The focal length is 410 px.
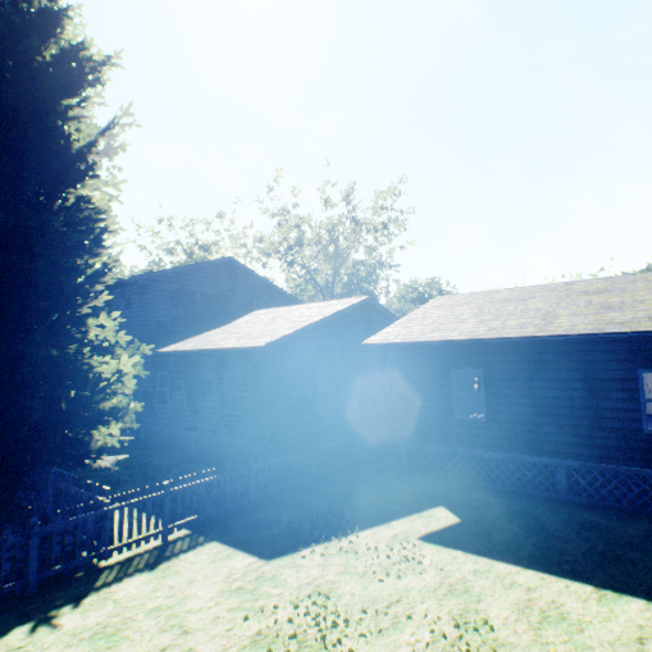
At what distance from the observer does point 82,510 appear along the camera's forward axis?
861 centimetres

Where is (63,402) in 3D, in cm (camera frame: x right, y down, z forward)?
(-589, 173, 980)

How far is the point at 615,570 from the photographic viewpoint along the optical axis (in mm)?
7362

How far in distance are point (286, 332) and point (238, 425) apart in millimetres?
4260

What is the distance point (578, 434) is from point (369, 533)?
20.4 feet

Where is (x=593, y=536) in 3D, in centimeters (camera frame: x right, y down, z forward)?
(592, 463, 876)

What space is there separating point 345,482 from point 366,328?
25.0 ft

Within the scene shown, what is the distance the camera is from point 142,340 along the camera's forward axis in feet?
70.3

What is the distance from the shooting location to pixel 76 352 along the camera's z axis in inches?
444

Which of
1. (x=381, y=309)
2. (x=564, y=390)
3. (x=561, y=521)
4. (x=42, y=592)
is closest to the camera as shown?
(x=42, y=592)

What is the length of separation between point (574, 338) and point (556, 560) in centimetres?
572

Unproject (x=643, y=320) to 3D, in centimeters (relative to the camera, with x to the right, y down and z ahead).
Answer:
(773, -12, 940)

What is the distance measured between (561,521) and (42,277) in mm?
13943

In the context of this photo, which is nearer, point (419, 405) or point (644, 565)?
point (644, 565)

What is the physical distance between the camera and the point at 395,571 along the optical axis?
25.7 feet

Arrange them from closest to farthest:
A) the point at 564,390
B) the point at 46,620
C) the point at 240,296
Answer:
the point at 46,620 → the point at 564,390 → the point at 240,296

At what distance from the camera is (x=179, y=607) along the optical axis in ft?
23.5

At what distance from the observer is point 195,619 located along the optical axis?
6.81 meters

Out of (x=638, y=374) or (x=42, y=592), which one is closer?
(x=42, y=592)

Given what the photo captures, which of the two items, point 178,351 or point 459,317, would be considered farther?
point 178,351

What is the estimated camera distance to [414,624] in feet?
20.6

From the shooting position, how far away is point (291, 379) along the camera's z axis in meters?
15.2

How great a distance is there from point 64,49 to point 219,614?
14.1 m
